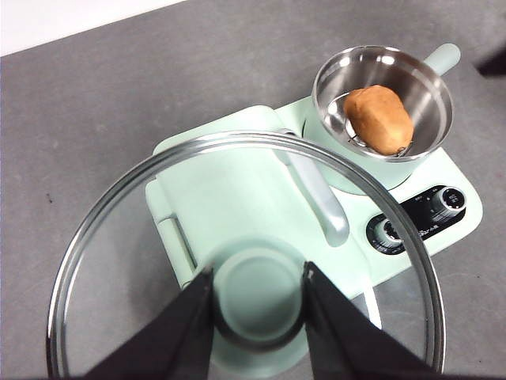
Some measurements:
Q1. From the image, estimate how long the potato really is.
A1. about 84 mm

